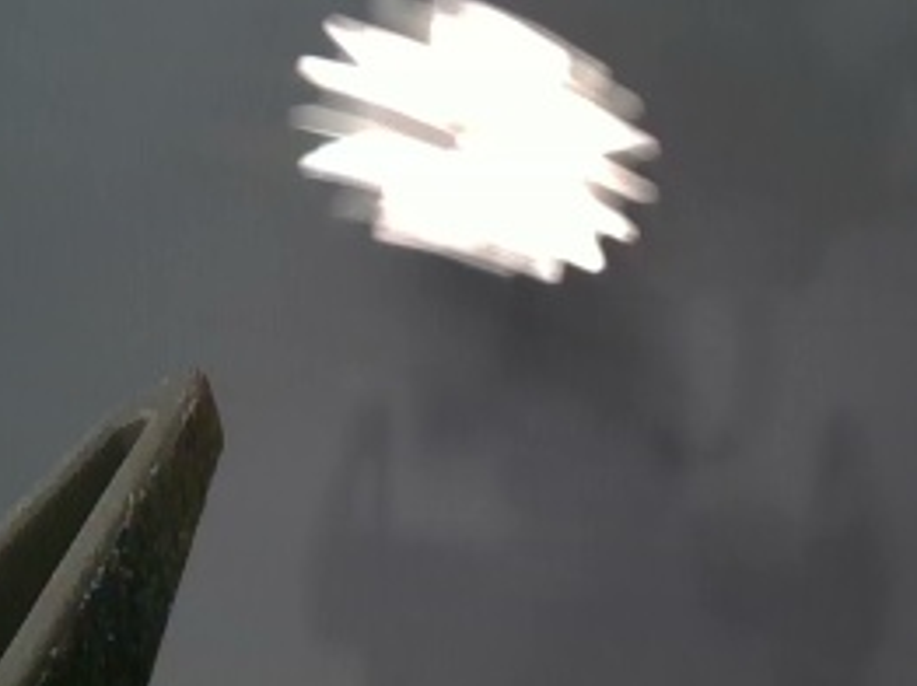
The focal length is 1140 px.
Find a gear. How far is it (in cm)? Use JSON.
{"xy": [477, 134], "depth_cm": 23.5}
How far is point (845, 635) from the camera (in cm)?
27.4
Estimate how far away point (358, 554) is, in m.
0.272
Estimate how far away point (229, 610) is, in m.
0.273
